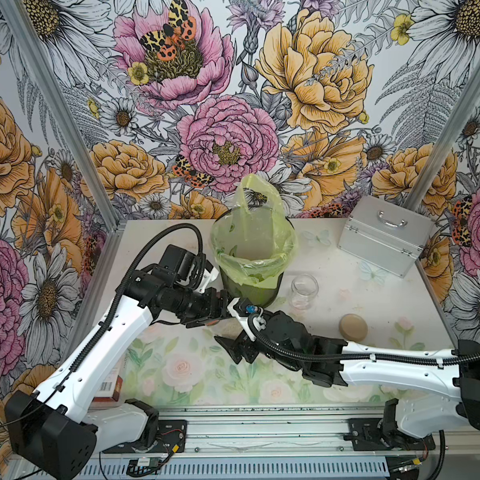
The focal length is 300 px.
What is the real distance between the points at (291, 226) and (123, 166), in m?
0.654
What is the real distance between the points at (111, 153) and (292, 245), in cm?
70.4
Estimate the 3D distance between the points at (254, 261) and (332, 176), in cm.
54.9
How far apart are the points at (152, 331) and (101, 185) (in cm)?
58.4
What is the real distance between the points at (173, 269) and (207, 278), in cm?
13.5
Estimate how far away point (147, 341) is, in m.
0.915
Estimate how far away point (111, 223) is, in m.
1.243
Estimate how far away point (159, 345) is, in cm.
91.0
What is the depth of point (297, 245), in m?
0.805
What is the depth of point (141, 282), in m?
0.525
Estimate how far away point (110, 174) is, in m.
1.102
